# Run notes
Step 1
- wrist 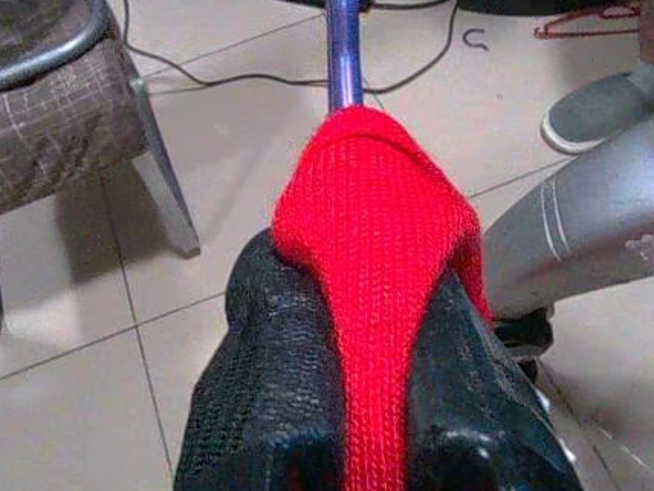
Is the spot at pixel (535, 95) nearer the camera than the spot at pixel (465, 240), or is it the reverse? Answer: spot at pixel (465, 240)
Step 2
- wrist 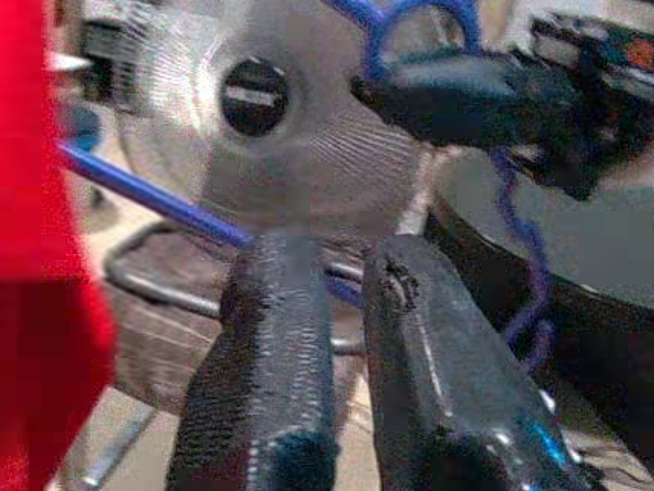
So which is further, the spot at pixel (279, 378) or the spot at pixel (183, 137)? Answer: spot at pixel (183, 137)
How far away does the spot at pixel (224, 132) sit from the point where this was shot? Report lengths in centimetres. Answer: 80.7
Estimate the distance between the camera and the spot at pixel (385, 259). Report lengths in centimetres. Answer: 8.4
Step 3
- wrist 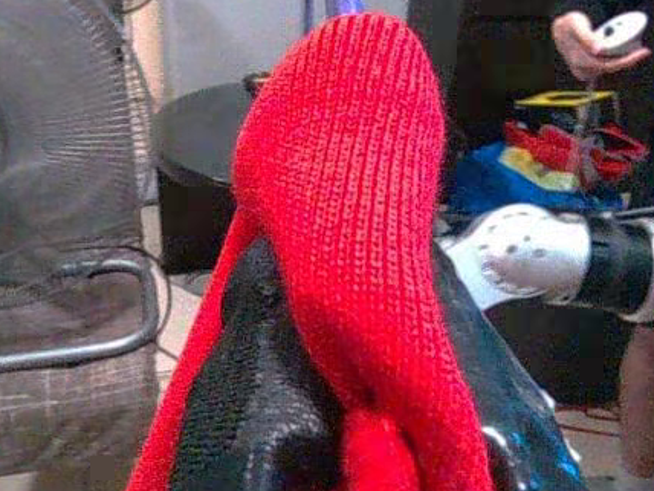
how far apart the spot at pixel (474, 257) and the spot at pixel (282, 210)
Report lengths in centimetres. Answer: 34.3
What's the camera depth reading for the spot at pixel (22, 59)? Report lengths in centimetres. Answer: 71.1
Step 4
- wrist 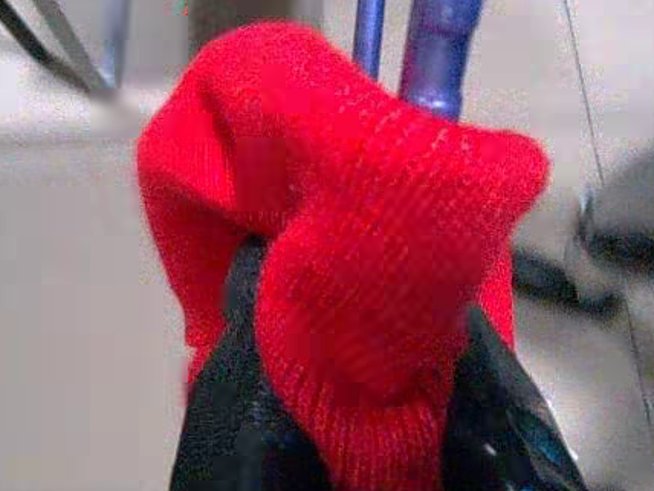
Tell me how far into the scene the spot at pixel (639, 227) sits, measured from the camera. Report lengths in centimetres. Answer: 55.1
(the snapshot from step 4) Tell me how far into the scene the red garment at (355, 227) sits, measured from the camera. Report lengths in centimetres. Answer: 5.4
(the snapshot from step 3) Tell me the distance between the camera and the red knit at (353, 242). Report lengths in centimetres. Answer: 6.1
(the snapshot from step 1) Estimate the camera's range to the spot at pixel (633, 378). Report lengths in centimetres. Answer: 88.0
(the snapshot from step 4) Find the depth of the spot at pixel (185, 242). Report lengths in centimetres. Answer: 10.7
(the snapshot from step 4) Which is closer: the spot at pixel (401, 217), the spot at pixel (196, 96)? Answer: spot at pixel (401, 217)
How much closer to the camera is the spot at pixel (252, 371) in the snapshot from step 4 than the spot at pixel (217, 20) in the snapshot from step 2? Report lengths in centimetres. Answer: 72.0
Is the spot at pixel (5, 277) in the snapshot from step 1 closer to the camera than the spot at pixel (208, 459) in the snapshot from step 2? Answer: No
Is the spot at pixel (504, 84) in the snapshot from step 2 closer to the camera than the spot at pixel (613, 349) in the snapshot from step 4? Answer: Yes
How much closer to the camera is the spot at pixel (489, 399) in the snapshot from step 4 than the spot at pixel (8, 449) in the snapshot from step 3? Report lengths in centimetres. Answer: 72.7
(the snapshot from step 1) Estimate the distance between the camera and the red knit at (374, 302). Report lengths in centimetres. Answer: 6.4
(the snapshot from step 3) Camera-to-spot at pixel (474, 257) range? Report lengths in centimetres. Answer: 39.6
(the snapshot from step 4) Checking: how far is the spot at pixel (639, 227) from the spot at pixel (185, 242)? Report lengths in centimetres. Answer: 53.4
